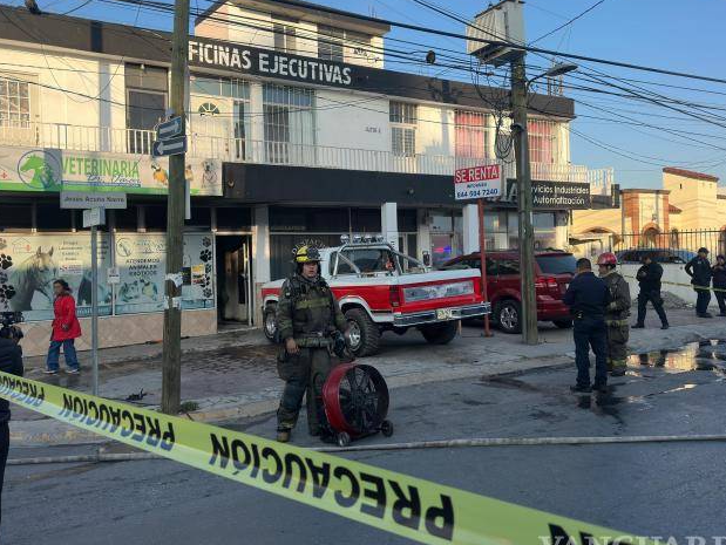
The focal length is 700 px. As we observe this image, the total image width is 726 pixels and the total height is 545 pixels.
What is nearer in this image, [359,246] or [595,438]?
[595,438]

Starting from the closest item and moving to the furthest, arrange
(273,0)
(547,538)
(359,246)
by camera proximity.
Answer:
(547,538) < (273,0) < (359,246)

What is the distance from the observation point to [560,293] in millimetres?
14625

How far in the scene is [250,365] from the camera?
12436 millimetres

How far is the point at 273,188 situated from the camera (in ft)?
53.3

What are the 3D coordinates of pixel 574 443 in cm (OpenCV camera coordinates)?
(197, 159, 653)

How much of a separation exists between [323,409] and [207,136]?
10.8 metres

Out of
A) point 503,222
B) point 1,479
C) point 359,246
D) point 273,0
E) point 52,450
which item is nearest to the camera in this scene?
point 1,479

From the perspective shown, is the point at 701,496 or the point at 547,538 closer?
the point at 547,538

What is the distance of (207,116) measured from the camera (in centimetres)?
1683

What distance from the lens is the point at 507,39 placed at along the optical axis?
13.6 m

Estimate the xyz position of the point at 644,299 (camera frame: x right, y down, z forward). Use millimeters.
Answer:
(6238, 594, 15404)

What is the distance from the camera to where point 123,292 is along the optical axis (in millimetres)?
15440

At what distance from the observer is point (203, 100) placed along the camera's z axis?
16.8 meters

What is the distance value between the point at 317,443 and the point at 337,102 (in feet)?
44.5

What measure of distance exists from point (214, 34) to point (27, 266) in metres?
8.77

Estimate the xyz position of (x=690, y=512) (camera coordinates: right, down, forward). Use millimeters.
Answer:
(2190, 1606, 4704)

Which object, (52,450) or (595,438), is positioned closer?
(595,438)

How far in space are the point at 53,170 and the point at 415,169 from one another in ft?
33.8

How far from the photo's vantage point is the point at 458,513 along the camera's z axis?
2.63m

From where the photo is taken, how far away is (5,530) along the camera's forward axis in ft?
16.6

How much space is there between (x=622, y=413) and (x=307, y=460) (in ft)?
18.0

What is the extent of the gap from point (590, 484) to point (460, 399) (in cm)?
388
